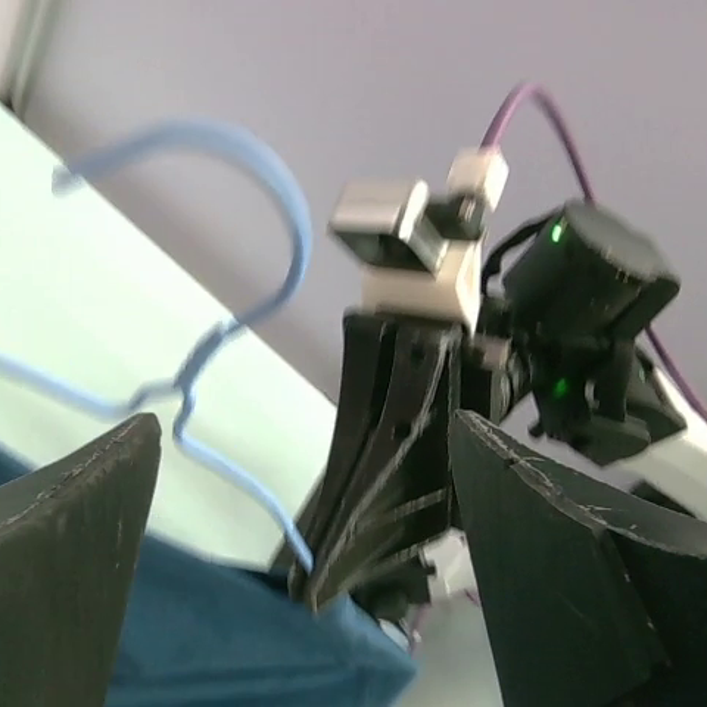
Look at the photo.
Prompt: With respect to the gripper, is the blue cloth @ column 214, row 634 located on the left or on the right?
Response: left

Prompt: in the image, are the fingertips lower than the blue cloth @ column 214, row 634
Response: no

